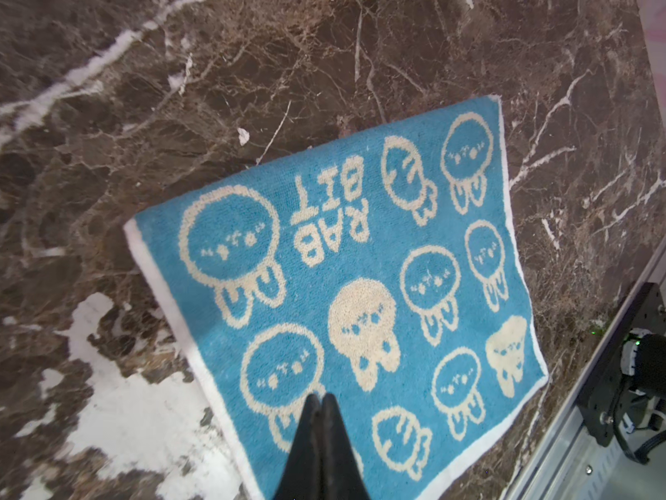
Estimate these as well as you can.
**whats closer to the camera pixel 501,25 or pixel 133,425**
That's pixel 133,425.

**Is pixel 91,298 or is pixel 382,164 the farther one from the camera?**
Pixel 382,164 lies farther out.

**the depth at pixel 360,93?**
18.5 cm or so.

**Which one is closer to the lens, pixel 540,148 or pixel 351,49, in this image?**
Pixel 351,49, I think.

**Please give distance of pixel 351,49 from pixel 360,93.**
About 2.6 cm apart.

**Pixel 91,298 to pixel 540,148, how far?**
Best guess: 36.1 cm.

